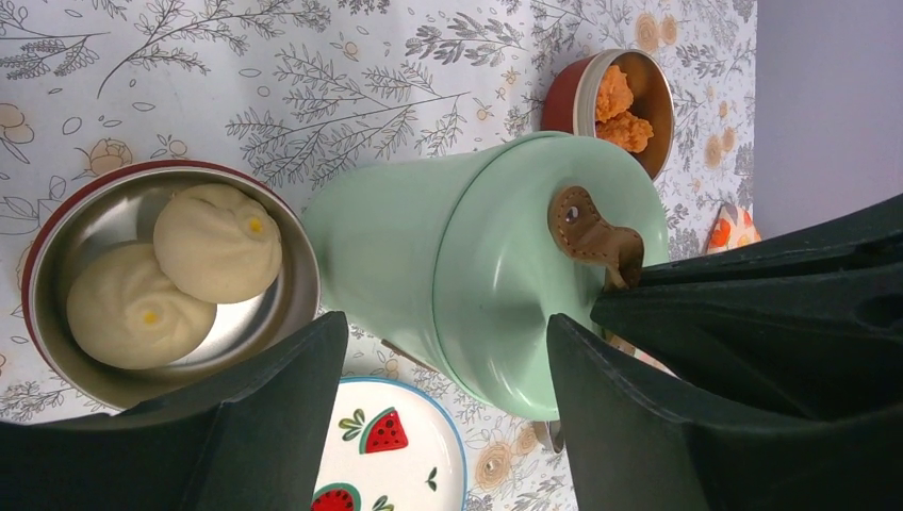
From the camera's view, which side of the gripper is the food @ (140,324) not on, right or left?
Right.
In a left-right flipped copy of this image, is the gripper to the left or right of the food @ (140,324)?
Left.
